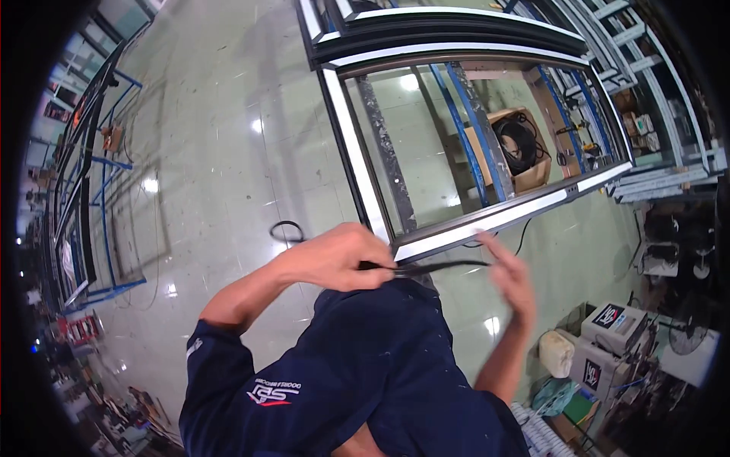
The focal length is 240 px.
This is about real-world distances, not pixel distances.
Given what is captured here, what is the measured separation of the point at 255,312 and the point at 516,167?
61.60 inches

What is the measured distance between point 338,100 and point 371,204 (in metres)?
0.31

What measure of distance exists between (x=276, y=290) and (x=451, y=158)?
1423 millimetres

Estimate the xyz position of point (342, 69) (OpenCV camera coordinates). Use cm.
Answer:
(-10.2, -47.9, 58.2)

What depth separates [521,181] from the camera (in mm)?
1243

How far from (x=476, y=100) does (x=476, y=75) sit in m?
0.65

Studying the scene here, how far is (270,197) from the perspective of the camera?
1.41 m

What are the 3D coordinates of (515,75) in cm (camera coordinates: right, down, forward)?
(62.3, -68.5, 74.3)

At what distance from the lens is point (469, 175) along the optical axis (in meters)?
1.45

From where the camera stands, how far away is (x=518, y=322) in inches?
13.17

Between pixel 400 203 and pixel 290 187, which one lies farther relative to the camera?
pixel 290 187

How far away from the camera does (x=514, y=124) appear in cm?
138.1

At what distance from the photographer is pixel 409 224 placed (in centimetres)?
63.1

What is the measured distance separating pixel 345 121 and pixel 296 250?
44.2 cm

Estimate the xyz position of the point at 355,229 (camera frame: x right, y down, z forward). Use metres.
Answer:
(-0.023, 0.001, 0.266)

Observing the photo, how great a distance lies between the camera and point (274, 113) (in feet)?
4.65

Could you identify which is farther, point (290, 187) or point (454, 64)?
point (290, 187)

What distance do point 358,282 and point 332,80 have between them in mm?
590

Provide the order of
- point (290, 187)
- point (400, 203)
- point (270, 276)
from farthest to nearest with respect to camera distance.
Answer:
point (290, 187) → point (400, 203) → point (270, 276)

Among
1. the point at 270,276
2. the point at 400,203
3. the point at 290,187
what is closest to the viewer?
the point at 270,276

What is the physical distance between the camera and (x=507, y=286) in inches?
12.84

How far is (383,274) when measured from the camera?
276mm

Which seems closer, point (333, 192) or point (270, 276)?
point (270, 276)
